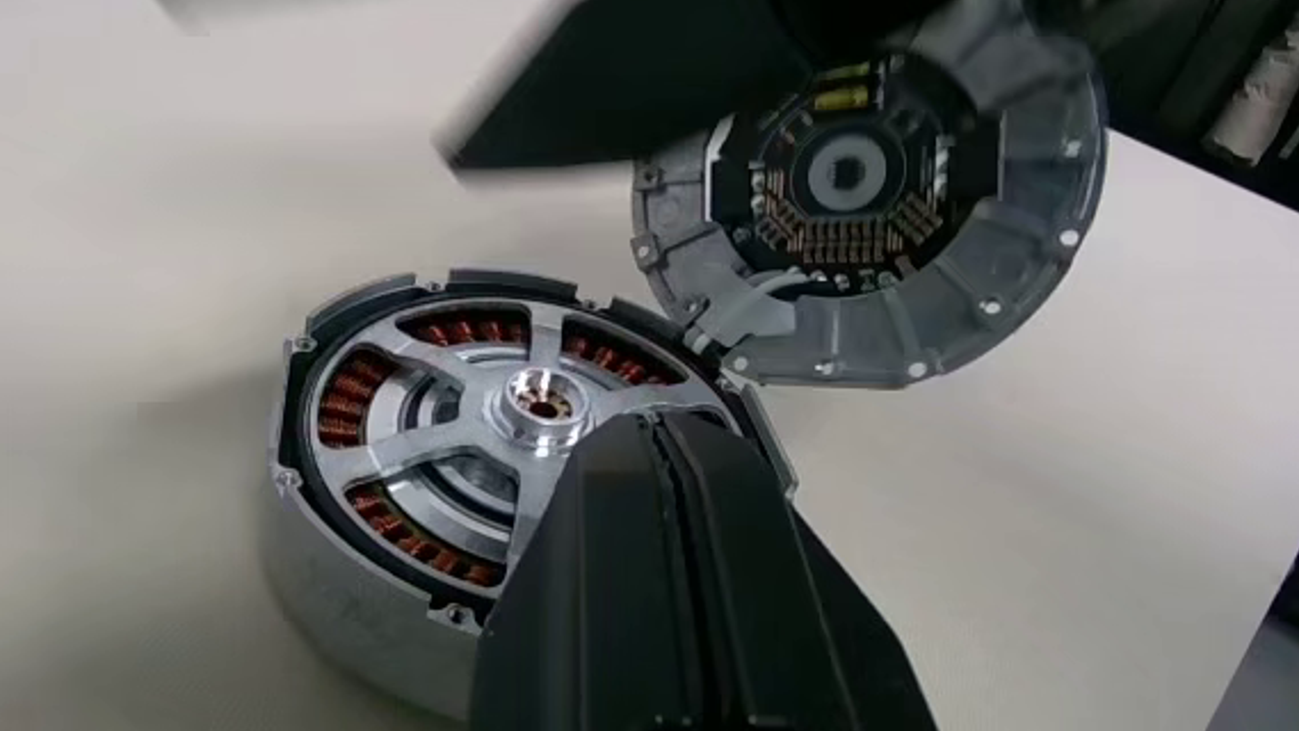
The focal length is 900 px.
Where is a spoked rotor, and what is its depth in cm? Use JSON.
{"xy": [510, 416], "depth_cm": 14.3}
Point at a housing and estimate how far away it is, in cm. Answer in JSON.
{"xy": [444, 505], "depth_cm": 13.4}
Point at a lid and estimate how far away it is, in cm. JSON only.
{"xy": [873, 197], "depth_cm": 15.0}
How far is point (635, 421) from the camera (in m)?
0.099
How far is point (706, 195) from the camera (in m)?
0.159
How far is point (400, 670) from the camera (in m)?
0.133
